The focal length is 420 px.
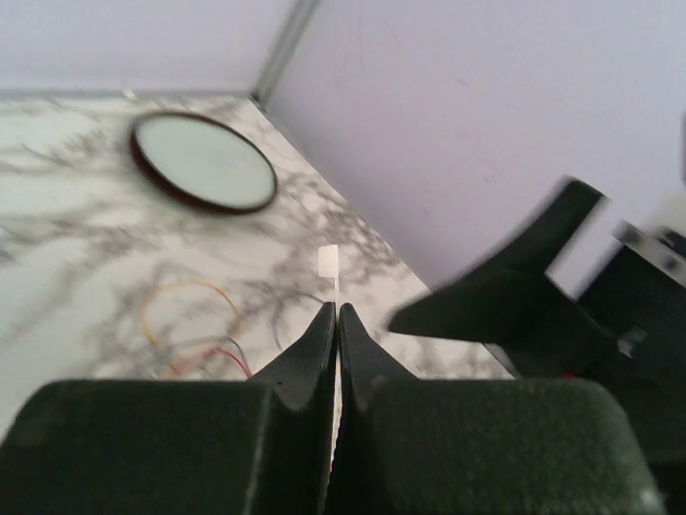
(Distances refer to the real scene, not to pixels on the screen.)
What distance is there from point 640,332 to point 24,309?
0.436 m

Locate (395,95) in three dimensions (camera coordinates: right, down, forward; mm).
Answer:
(91, -280, 728)

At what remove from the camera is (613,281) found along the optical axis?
199mm

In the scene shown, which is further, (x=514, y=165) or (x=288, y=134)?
(x=288, y=134)

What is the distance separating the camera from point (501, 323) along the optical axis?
23.5cm

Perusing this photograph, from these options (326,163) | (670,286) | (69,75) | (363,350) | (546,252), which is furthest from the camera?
(326,163)

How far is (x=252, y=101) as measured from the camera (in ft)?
2.706

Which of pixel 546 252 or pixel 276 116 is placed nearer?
pixel 546 252

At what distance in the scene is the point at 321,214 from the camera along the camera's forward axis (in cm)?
68.1

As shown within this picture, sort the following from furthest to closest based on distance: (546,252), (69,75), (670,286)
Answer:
(69,75)
(546,252)
(670,286)

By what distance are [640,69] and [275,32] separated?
59.3 cm

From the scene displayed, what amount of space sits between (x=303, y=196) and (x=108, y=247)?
32.1 cm

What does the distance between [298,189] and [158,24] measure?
0.310 metres

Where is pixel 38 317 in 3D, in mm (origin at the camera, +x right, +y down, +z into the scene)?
(-260, 51, 356)

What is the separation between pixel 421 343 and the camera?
2.004 feet

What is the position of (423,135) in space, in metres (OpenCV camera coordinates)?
(0.138, -0.210, 0.723)

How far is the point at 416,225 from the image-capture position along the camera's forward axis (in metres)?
0.780

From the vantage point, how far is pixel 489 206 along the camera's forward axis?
701 millimetres

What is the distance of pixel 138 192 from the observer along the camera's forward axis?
0.503m

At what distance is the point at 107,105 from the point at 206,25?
212 mm

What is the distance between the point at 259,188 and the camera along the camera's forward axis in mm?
596

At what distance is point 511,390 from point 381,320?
56.8cm

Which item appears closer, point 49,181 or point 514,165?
point 49,181
